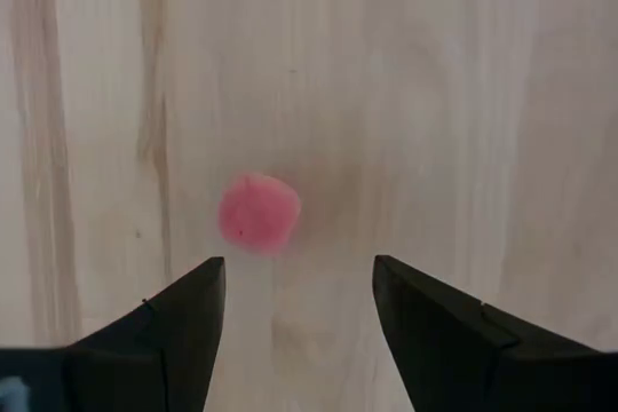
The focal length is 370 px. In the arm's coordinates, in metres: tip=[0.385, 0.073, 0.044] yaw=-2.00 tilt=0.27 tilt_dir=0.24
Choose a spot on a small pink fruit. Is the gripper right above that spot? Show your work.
Small pink fruit: at (260, 213)
Spot straight below the gripper: (307, 235)
Error right in the picture ≈ -0.017 m
Error up in the picture ≈ 0.011 m
Picture right, in the arm's axes = (cos(yaw), sin(yaw)) = (cos(-2.00), sin(-2.00)) = (-0.416, -0.909)
Picture up, in the arm's axes = (-sin(yaw), cos(yaw)) = (0.909, -0.416)
Move = error right × picture right + error up × picture up = -0.017 × (-0.416, -0.909) + 0.011 × (0.909, -0.416) = (0.017, 0.011) m
Target = tip + move = (0.385, 0.073) + (0.017, 0.011) = (0.402, 0.084) m
Length of the move = √(0.017² + 0.011²) = 0.02025 m
Lined up (within 0.02 m)? 0.02025 ≥ 0.02, so no
